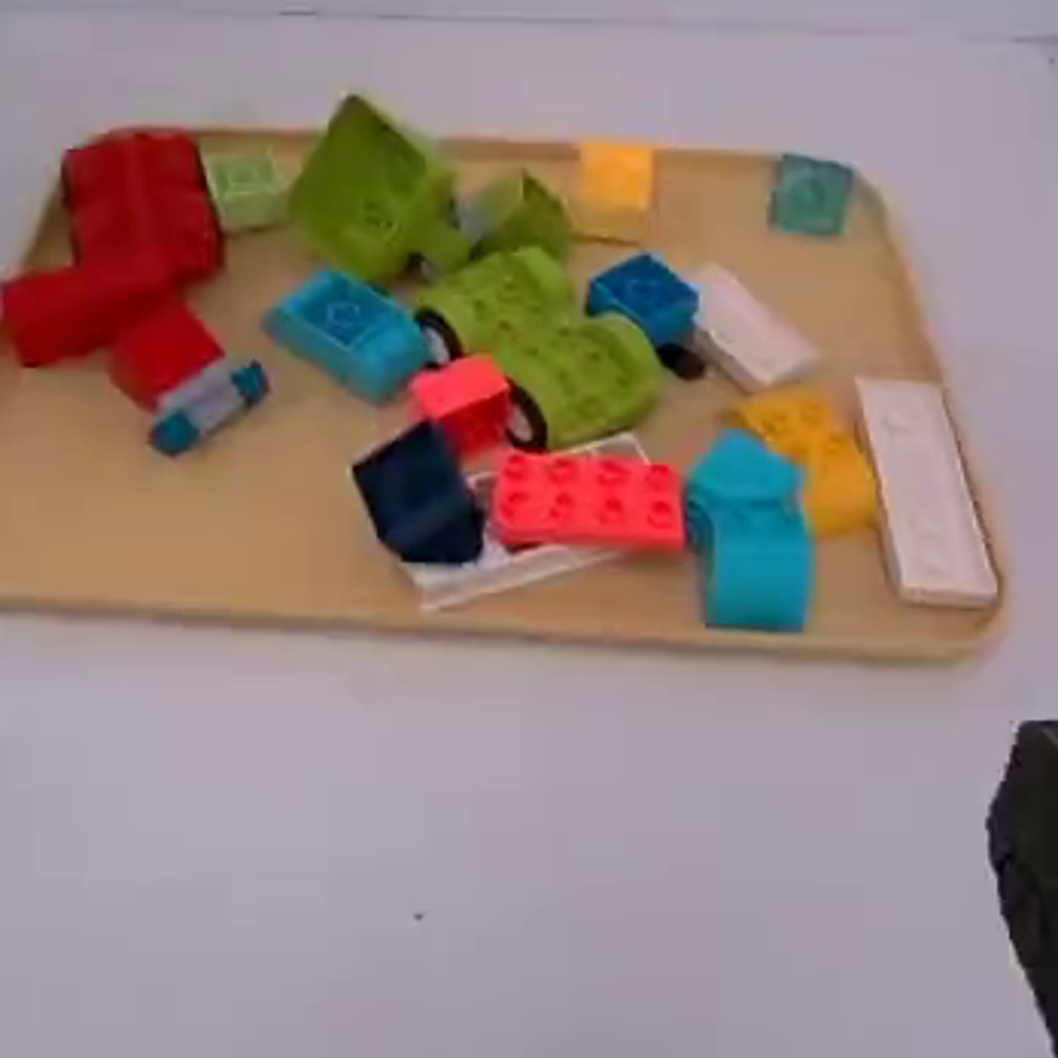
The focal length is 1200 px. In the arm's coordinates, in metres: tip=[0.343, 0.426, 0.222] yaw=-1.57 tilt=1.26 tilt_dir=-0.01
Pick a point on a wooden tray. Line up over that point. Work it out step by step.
Wooden tray: at (168, 573)
Spot straight below the gripper: below the picture
Offset right in the picture ≈ -0.083 m
Offset up in the picture ≈ 0.200 m
Picture right, in the arm's axes = (cos(yaw), sin(yaw)) = (cos(-1.57), sin(-1.57)) = (0.001, -1.000)
Picture up, in the arm's axes = (-sin(yaw), cos(yaw)) = (1.000, 0.001)
Move = offset right × picture right + offset up × picture up = -0.083 × (0.001, -1.000) + 0.200 × (1.000, 0.001) = (0.200, 0.083) m
New position = tip + move = (0.343, 0.426) + (0.200, 0.083) = (0.543, 0.509) m
Distance to move = √(0.200² + 0.083²) = 0.217 m
Lined up to begin with (within 0.02 m)? 0.217 ≥ 0.02, so no
